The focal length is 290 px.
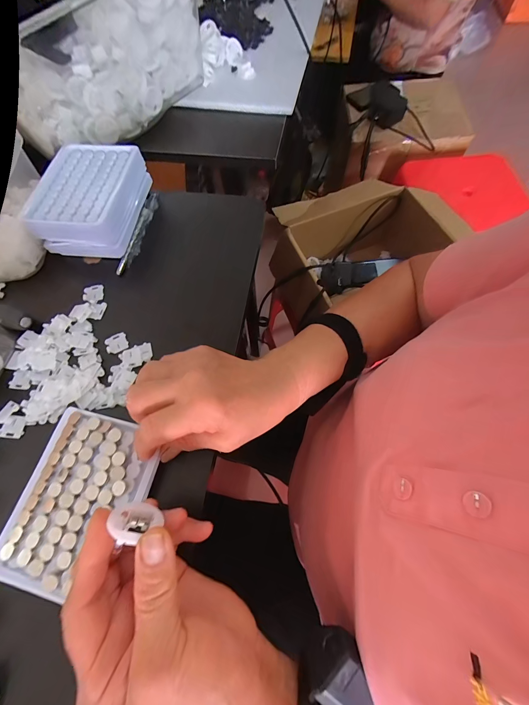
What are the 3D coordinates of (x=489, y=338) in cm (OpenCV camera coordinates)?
(14.1, -0.8, 18.4)

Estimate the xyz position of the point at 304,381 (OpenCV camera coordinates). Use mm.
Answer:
(34, 26, 251)

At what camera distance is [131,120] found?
1.330ft

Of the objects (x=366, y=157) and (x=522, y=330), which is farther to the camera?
(x=366, y=157)

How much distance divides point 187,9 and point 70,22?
0.468 ft

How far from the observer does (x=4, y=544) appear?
21.3 centimetres

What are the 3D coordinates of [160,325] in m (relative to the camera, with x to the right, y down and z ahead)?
(-0.198, -0.050, 0.538)

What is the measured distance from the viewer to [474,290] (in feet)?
0.767

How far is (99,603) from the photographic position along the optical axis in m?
0.159

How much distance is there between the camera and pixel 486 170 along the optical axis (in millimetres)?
847

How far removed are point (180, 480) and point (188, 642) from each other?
148mm

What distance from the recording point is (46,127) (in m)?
0.376

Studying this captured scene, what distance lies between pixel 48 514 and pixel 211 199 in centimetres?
38.7

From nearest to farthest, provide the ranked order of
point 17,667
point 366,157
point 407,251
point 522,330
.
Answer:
point 522,330, point 17,667, point 407,251, point 366,157

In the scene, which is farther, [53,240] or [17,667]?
[53,240]

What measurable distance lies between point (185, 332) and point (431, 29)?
1422mm

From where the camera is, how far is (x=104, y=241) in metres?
0.318

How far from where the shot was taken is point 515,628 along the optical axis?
0.126 m

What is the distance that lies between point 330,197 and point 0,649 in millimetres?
808

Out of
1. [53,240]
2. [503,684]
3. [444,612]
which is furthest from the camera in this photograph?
[53,240]

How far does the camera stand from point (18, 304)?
341mm

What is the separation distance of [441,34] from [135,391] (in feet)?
5.536
